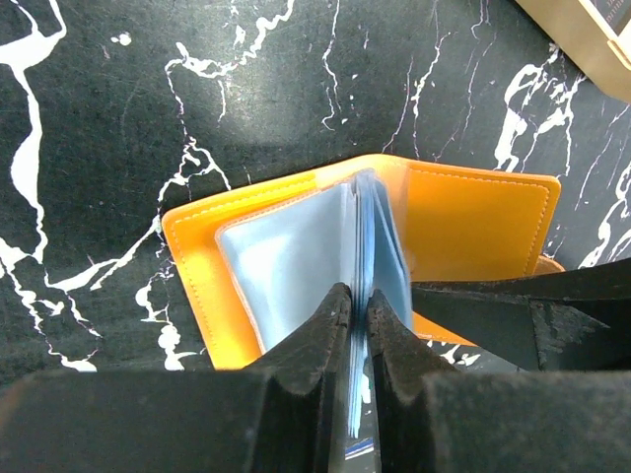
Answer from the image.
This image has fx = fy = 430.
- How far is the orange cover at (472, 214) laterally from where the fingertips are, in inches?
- right: 1.8in
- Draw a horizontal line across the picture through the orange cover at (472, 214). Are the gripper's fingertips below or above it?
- below
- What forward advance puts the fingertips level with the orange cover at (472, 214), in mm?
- roughly 36mm
